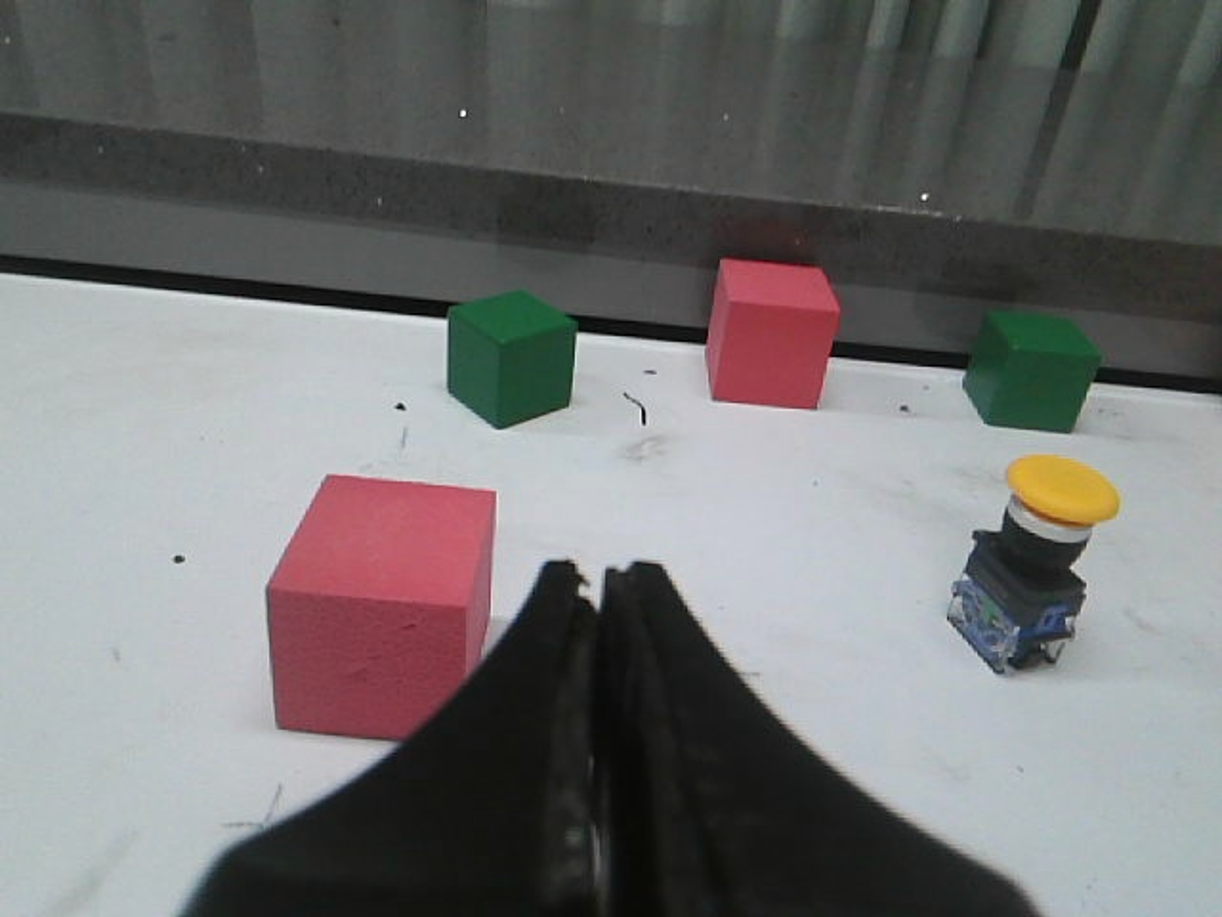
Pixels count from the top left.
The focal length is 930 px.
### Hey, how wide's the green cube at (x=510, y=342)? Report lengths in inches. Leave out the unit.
2.5

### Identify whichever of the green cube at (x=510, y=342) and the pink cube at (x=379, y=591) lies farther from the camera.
green cube

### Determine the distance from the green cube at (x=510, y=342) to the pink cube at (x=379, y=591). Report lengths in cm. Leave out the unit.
19.7

